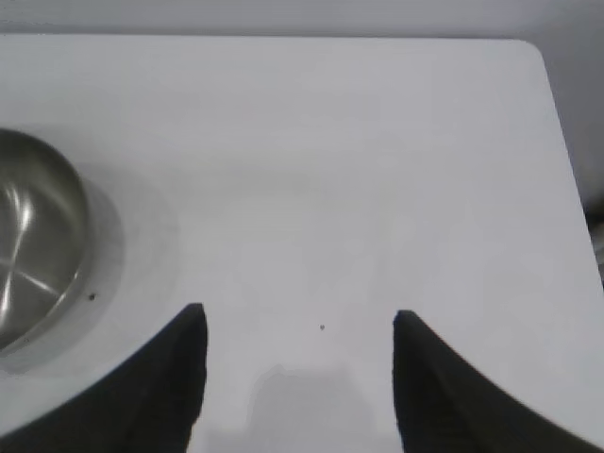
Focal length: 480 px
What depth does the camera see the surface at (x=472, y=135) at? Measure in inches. 21.0 inches
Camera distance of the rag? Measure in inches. Rag not found
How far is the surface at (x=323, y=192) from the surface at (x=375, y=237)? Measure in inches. 2.8 inches
